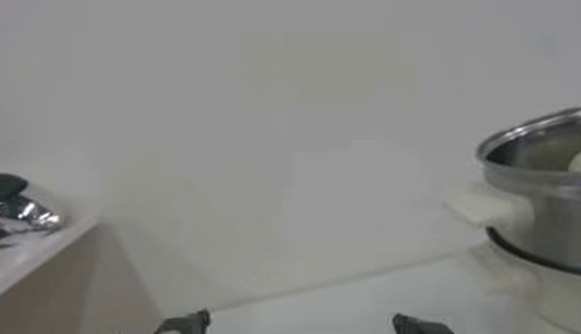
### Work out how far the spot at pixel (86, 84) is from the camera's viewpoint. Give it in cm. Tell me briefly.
It's 70.3 cm away.

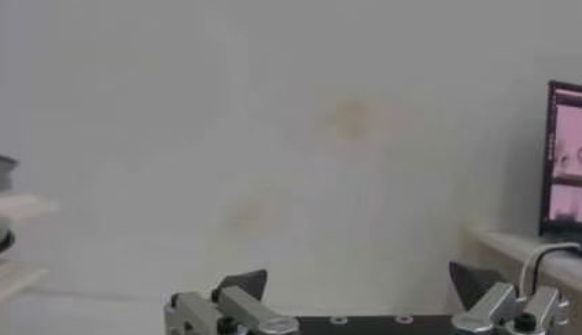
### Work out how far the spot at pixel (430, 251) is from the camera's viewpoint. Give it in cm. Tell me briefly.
It's 79.2 cm away.

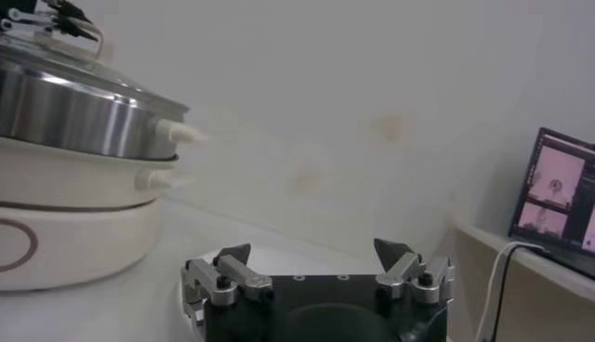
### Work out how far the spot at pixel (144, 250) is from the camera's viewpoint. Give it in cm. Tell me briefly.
It's 41.0 cm away.

